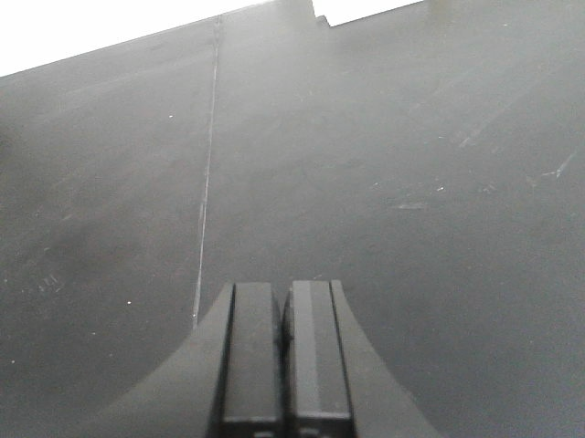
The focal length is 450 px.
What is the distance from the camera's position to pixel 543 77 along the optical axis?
0.388 metres

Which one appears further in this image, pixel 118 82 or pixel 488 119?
pixel 118 82

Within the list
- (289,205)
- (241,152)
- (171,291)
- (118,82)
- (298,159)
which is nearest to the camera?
(171,291)

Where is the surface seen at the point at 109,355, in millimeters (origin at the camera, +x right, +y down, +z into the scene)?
(-104, 95, 275)

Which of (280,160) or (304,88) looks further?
(304,88)

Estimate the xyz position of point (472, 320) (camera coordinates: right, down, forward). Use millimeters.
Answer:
(99, 63, 236)

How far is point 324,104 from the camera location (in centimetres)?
44.5

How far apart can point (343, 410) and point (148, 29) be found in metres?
0.815

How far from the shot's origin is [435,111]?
15.28 inches

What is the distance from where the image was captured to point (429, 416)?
20.7 centimetres

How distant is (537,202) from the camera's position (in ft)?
0.933

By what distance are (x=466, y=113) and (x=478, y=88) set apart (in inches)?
1.61

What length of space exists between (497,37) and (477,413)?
39.1 cm

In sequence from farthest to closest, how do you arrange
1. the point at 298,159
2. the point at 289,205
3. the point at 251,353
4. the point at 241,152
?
1. the point at 241,152
2. the point at 298,159
3. the point at 289,205
4. the point at 251,353

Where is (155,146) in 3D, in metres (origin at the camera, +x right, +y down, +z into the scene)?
(-0.130, -0.054, 0.465)

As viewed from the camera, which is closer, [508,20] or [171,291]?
[171,291]

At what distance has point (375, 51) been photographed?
0.508 m

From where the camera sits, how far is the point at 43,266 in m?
0.358

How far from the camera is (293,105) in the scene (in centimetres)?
45.9

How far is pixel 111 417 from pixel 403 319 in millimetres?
205

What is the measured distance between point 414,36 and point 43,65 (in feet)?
2.015

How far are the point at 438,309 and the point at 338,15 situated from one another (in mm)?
467

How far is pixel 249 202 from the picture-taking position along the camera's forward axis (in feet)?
1.170
